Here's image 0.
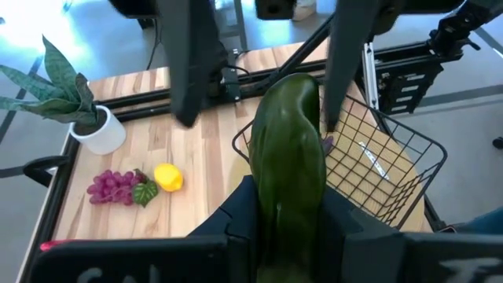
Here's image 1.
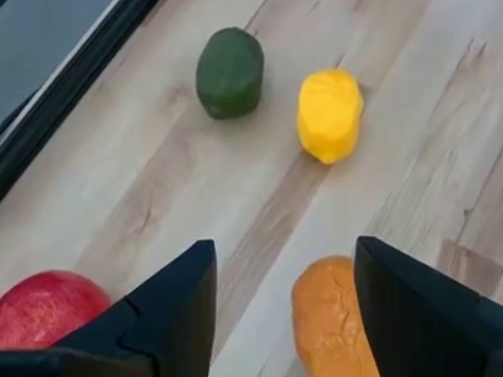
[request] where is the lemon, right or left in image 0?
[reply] left
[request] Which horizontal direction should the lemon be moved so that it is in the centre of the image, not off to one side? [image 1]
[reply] left
